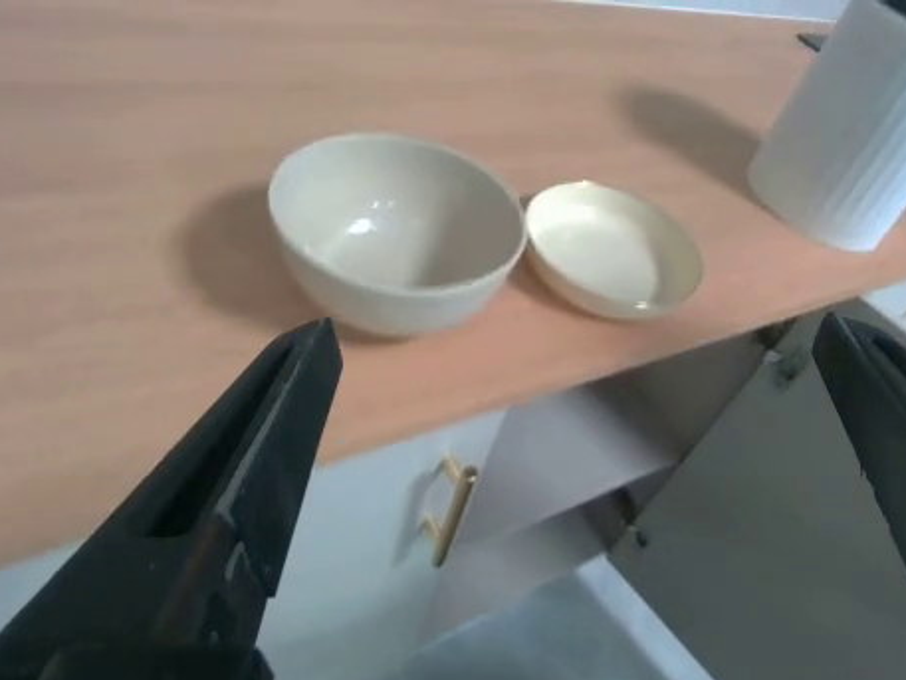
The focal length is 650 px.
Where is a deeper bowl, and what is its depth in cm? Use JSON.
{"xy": [397, 228], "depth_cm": 42.9}
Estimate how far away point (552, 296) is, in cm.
44.1
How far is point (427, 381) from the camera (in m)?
0.357
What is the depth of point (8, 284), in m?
0.326
